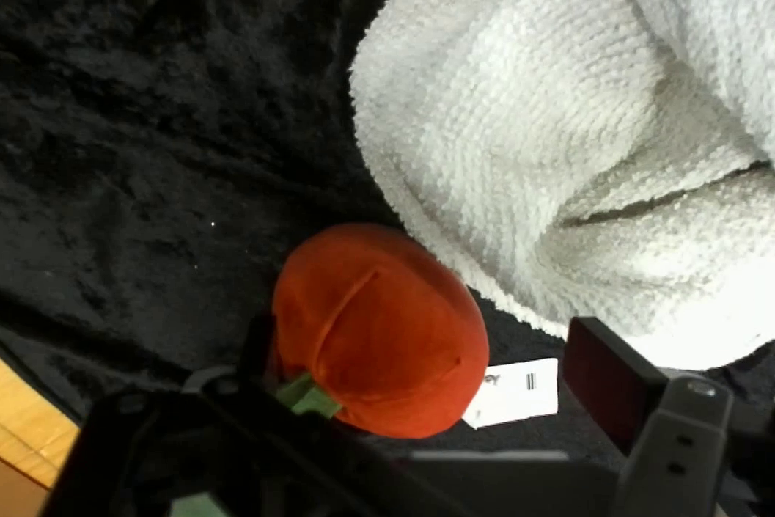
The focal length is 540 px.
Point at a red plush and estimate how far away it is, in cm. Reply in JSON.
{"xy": [376, 311], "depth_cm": 17.2}
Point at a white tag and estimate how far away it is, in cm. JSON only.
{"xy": [516, 395], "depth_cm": 25.9}
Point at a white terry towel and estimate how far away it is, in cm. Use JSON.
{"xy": [572, 116], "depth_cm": 16.8}
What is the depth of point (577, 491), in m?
0.087
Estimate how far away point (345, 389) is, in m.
0.180
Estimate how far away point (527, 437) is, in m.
0.271
